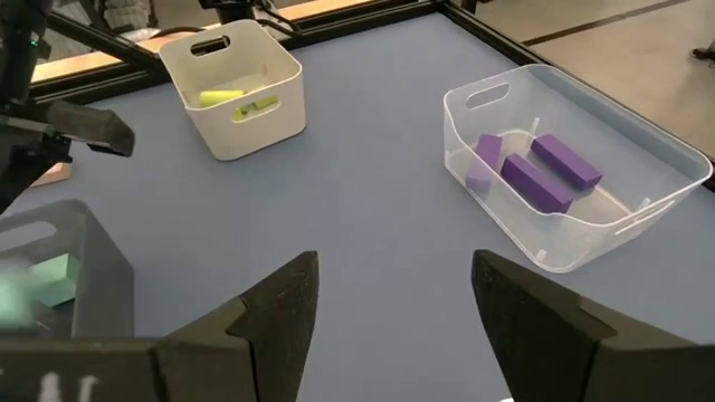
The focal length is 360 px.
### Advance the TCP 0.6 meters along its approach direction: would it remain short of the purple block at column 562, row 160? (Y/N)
N.

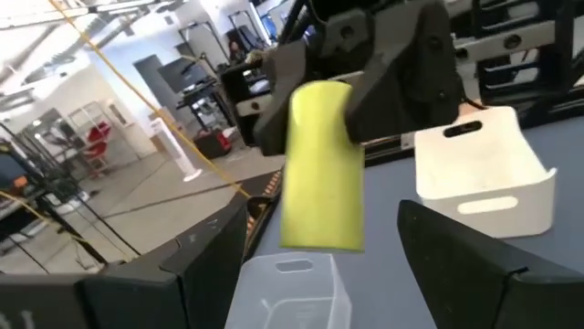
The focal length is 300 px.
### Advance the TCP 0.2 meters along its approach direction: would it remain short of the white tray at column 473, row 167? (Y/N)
Y.

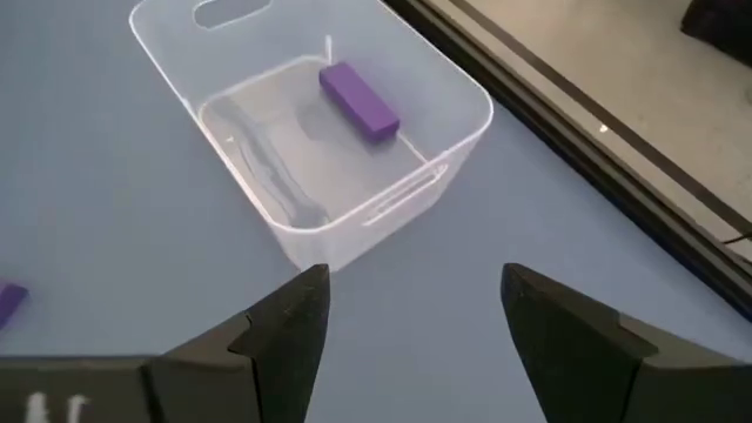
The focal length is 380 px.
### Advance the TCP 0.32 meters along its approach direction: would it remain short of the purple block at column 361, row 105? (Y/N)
N.

